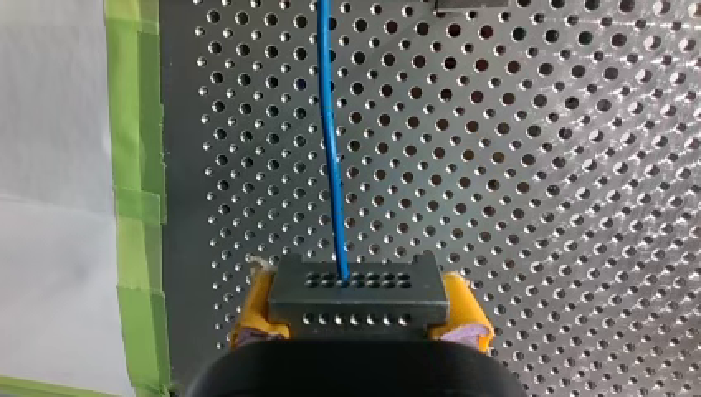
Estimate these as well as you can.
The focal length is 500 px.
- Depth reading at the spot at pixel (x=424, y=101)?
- 33.8 centimetres
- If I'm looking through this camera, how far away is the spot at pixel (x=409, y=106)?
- 34.0 centimetres
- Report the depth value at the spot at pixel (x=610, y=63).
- 31.3 centimetres
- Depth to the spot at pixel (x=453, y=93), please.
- 33.3 centimetres
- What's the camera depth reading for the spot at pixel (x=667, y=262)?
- 35.5 centimetres
